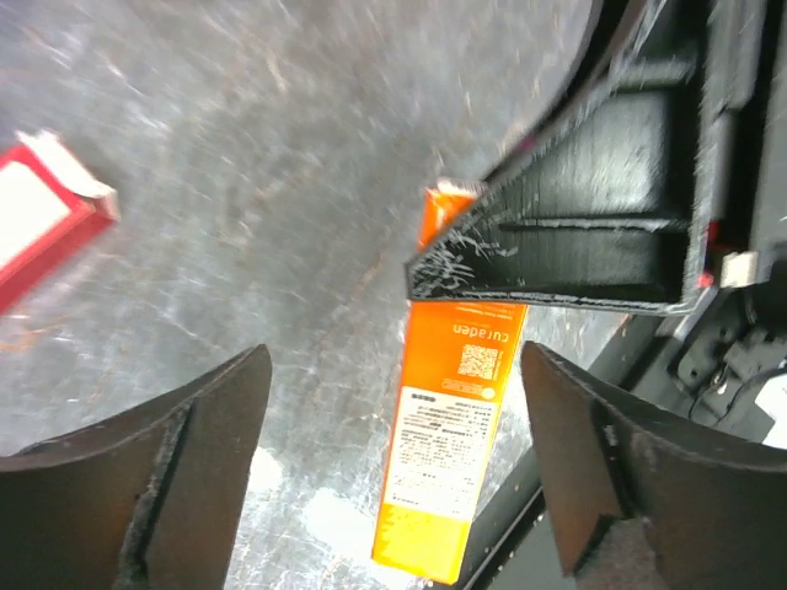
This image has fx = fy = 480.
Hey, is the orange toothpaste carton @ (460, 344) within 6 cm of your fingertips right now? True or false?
True

